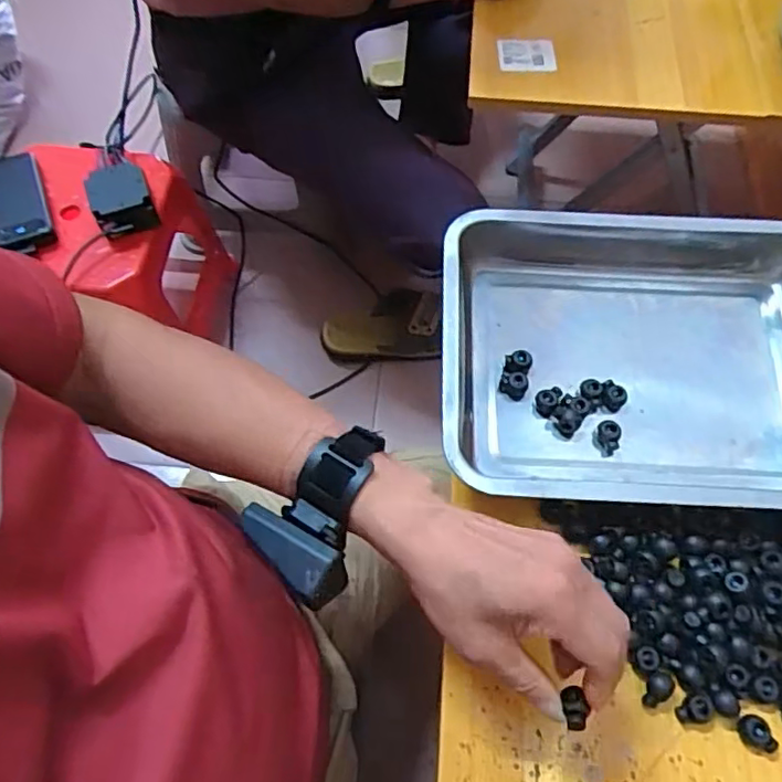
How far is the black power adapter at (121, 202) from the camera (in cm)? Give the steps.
Edges: (106, 163), (130, 233)
Actual size ≈ 9.6 cm
Size in the image = √((130 − 106)² + (233 − 163)²) = 74 px
Focal length ≈ 640 px
Distance from the camera = focal length × actual size / size in the image = 640 × 9.6 / 74 = 83.0 cm
